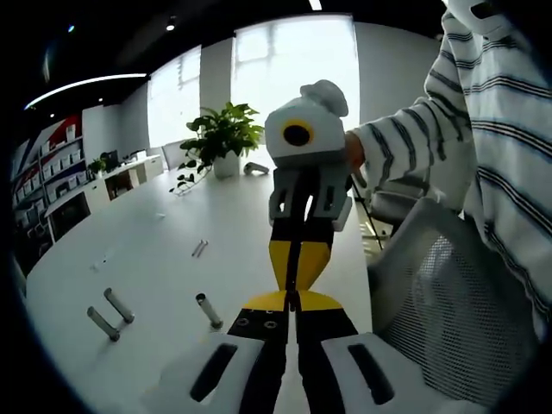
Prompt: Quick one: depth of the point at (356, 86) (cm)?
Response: 177.9 centimetres or so.

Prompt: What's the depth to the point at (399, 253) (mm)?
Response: Roughly 243 millimetres from the viewpoint.

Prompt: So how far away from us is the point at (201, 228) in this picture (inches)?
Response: The point at (201, 228) sits about 16.7 inches away.

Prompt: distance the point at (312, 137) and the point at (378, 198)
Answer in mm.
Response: Best guess: 1287 millimetres.

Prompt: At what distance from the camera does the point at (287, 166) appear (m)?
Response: Its depth is about 0.188 metres.

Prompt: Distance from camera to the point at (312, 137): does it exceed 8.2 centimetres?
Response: Yes

